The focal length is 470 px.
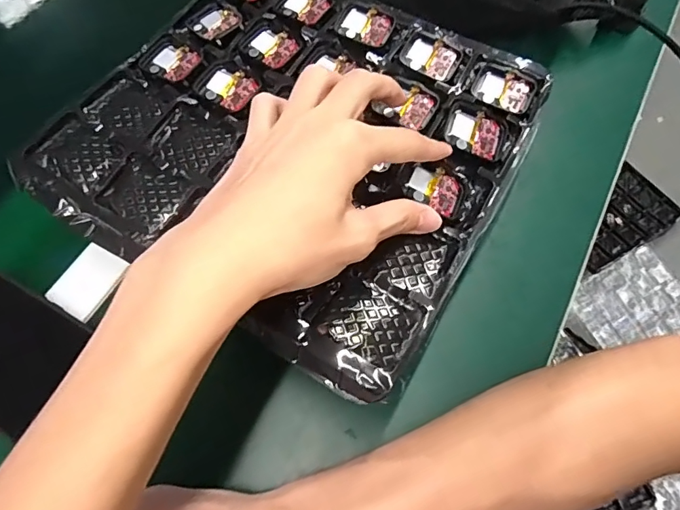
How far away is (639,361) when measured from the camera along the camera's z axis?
283 mm

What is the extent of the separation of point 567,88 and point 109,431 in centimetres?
44.4

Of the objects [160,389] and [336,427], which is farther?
[336,427]

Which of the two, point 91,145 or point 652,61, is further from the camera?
point 652,61

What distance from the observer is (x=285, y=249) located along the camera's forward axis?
21.1cm

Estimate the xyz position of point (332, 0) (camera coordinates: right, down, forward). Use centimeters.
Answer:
(-0.6, -20.6, 36.8)

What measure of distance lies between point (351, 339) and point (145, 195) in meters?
0.167

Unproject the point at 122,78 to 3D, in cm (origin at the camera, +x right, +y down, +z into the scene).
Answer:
(-16.3, -13.3, 34.8)

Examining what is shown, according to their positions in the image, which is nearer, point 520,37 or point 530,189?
point 530,189

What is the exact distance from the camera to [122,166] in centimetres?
32.1

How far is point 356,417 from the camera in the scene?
12.50 inches

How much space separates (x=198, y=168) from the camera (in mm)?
322

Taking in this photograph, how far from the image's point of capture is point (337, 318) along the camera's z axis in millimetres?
270

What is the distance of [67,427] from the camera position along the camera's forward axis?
0.568 feet

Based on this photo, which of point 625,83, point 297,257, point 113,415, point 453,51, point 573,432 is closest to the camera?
point 113,415

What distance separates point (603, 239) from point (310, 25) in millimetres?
959

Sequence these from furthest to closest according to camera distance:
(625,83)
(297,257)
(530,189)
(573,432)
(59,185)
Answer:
(625,83)
(530,189)
(59,185)
(573,432)
(297,257)

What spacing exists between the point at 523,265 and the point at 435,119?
13.2cm

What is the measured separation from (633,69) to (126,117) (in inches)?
17.87

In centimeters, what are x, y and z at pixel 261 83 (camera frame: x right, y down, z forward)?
(-5.8, -12.7, 34.1)

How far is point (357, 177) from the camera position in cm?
23.0

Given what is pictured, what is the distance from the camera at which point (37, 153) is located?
1.043ft

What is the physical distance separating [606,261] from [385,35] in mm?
912
